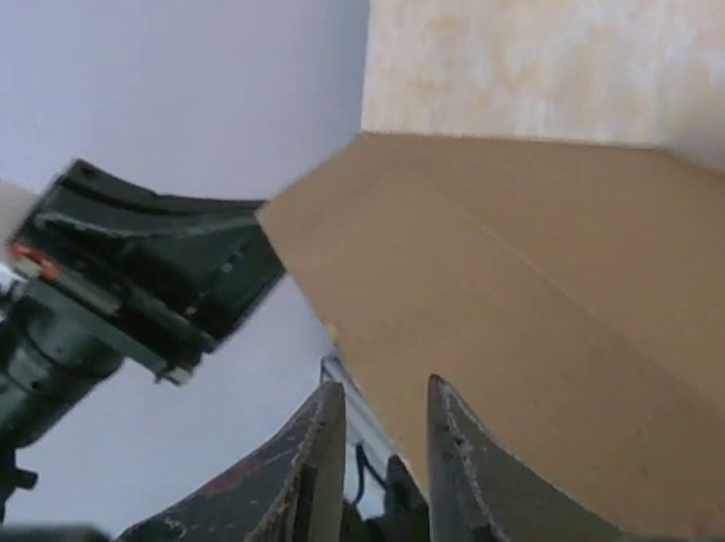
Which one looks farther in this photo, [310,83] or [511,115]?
[310,83]

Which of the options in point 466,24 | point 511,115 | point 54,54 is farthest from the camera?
point 54,54

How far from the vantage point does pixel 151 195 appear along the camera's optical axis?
0.330 m

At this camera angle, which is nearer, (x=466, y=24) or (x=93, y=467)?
(x=466, y=24)

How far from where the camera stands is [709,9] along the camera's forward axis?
1.151 ft

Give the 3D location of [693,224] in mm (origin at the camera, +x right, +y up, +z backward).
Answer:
(131, 18, -269)

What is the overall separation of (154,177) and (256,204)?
17.91 inches

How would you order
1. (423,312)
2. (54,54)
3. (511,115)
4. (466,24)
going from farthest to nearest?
(54,54) → (466,24) → (511,115) → (423,312)

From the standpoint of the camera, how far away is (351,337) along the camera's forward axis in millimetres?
203

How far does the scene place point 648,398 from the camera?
164mm

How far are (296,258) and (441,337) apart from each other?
0.252ft

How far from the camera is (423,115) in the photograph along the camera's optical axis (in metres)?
0.628

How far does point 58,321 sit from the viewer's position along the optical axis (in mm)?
322

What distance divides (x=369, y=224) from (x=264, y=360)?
63.3 cm

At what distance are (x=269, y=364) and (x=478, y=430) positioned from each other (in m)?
0.770

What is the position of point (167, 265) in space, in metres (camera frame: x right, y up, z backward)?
(-0.086, 0.002, -0.317)

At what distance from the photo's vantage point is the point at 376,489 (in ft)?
2.472

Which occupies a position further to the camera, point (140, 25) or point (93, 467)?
point (93, 467)

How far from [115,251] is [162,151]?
452mm

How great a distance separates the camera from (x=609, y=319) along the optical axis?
7.45 inches

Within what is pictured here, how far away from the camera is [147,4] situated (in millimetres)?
693

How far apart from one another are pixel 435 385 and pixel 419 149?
0.588 feet

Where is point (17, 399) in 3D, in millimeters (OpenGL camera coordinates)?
(-166, -62, -344)
